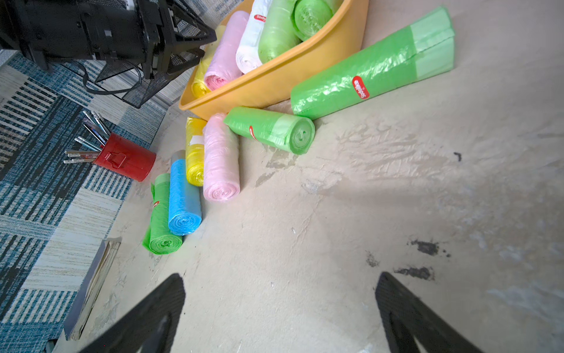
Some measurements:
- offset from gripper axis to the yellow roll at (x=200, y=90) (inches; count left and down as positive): (5.3, -2.3)
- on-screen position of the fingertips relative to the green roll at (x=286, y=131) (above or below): below
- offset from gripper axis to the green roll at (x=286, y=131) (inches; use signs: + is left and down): (-0.3, -1.2)
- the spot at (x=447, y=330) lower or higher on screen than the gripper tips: lower
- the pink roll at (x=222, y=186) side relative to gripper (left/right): left
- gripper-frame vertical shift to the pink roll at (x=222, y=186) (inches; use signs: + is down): 1.8
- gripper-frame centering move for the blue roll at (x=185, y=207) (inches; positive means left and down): (5.6, 3.4)
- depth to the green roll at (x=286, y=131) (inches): 8.7
